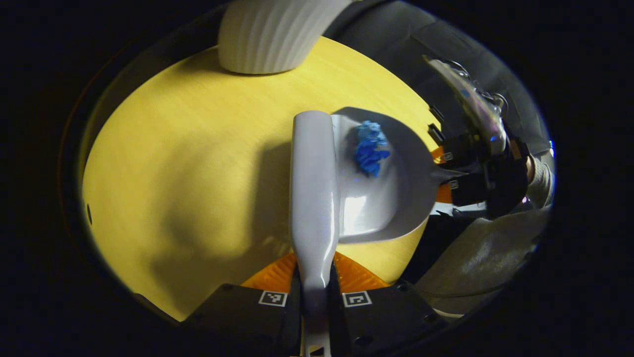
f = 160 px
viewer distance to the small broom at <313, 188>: 4 in
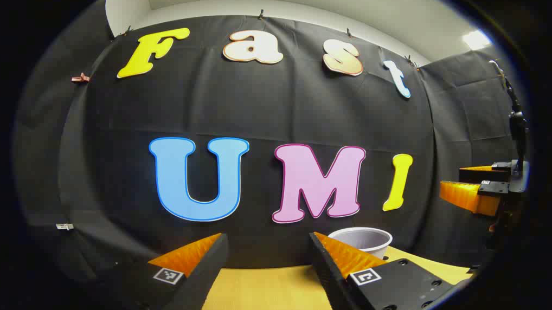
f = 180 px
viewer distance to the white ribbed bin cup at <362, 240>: 20 in
